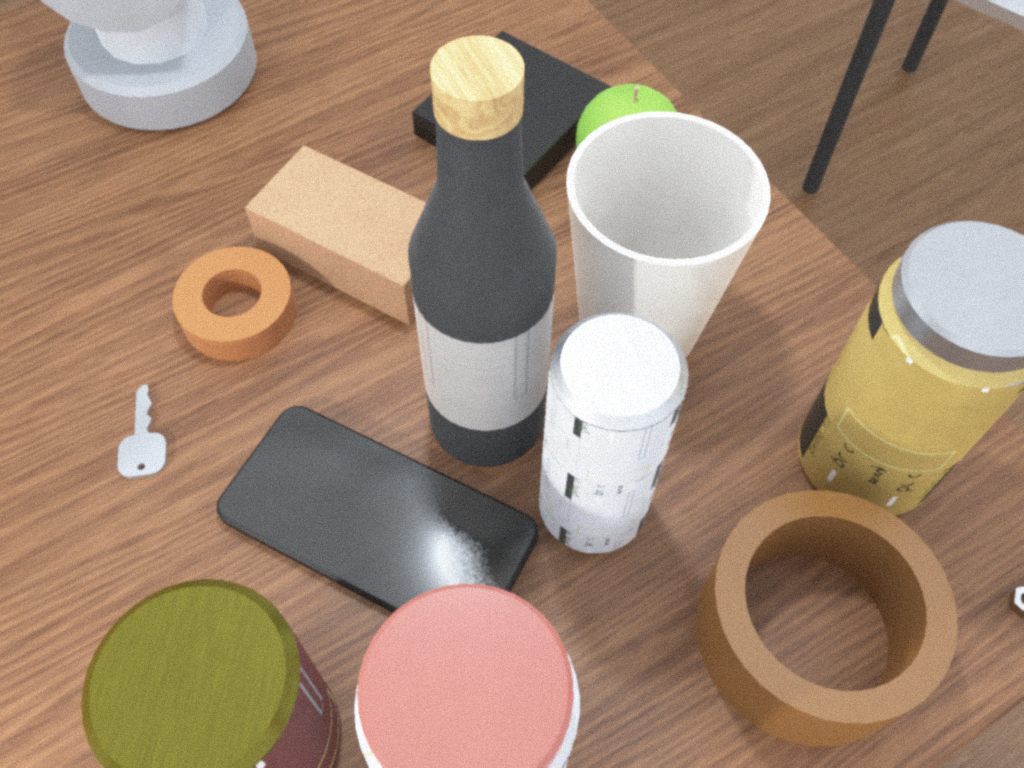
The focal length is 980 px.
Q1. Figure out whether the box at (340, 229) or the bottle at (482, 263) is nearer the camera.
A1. That would be the bottle.

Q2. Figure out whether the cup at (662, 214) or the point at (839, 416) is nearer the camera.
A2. That would be the point at (839, 416).

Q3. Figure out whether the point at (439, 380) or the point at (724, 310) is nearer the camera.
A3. That would be the point at (439, 380).

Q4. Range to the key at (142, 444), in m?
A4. Estimated at 0.497 m.

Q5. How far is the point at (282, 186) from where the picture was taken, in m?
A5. Around 0.541 m.

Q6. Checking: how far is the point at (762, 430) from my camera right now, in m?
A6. 0.508 m.

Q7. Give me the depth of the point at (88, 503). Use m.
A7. About 0.484 m from the camera.

